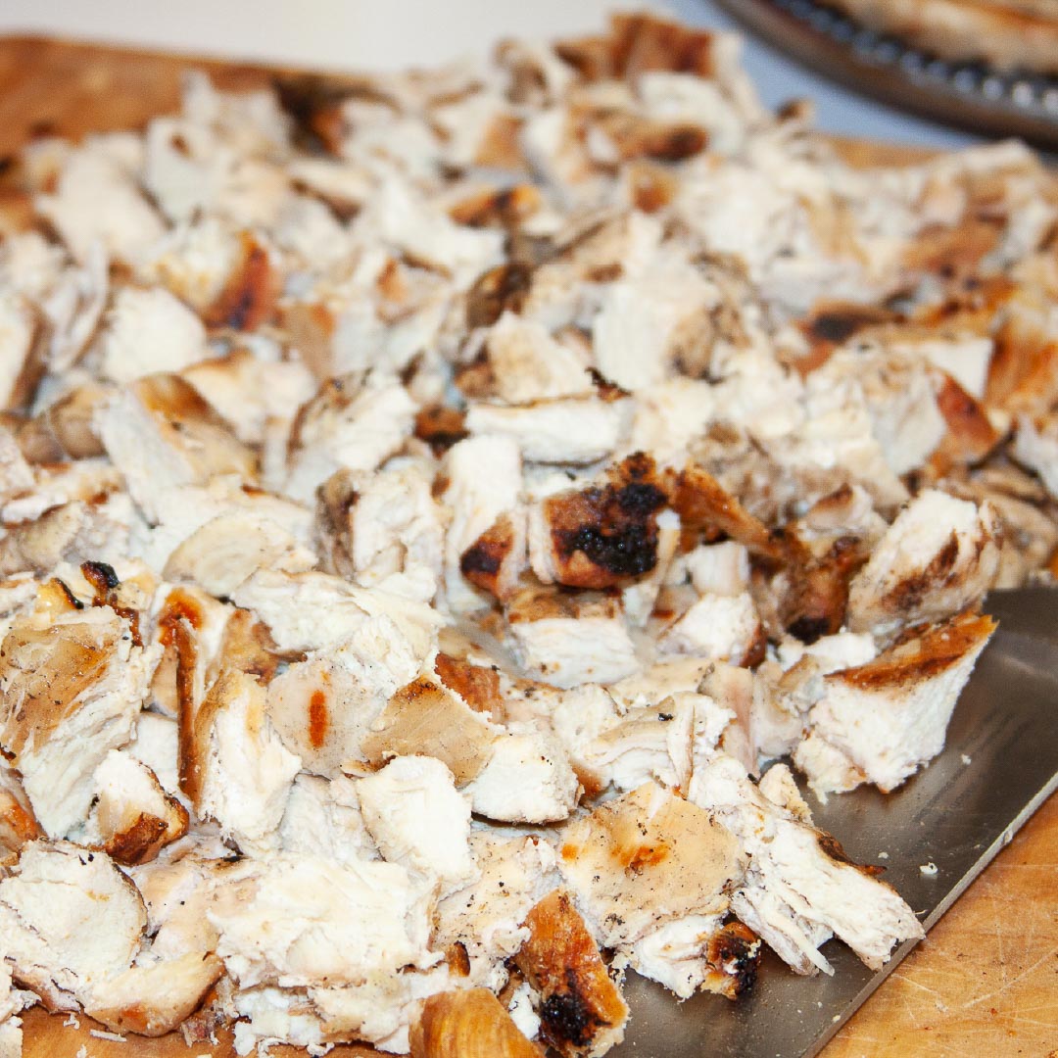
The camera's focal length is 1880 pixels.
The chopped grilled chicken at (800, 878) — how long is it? 3.7 centimeters
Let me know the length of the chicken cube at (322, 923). 2.8 centimeters
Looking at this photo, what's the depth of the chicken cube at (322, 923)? 25.0 centimeters
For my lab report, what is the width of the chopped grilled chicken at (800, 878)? 1.6 centimeters
